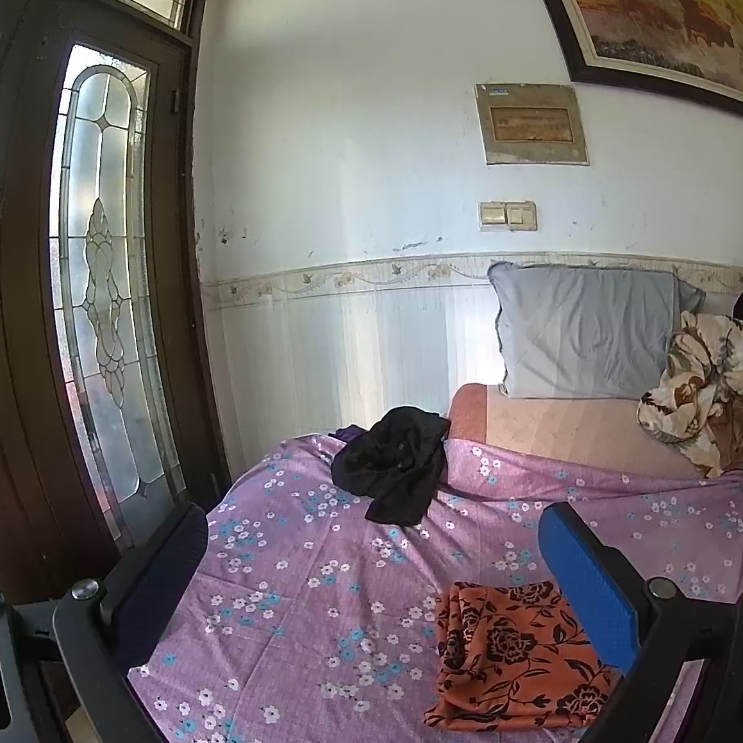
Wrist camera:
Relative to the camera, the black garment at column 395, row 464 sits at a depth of 36.4 in.
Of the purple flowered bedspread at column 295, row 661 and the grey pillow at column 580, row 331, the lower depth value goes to the purple flowered bedspread.
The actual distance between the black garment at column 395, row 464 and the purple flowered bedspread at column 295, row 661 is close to 21.3 in.
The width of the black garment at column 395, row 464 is 9.6 in.
